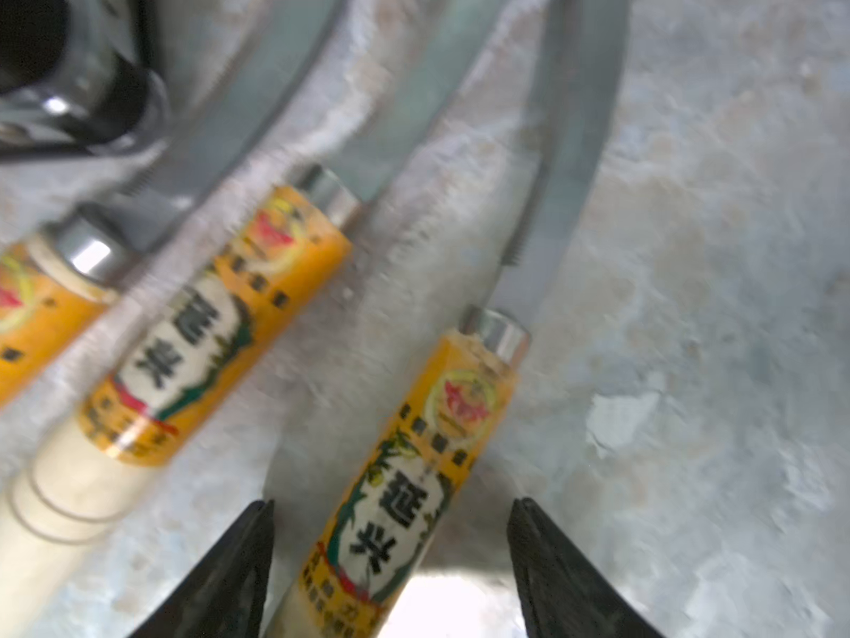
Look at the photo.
Operator: Give me the range from the camera to the orange handle at x=342, y=594.
1. 0.05 meters 2. 0.03 meters 3. 0.08 meters
Robot: 3
Operator: How far is the yellow-orange label at x=236, y=307 from where the picture was taken?
1. 0.32 meters 2. 0.04 meters 3. 0.08 meters 4. 0.16 meters
Robot: 3
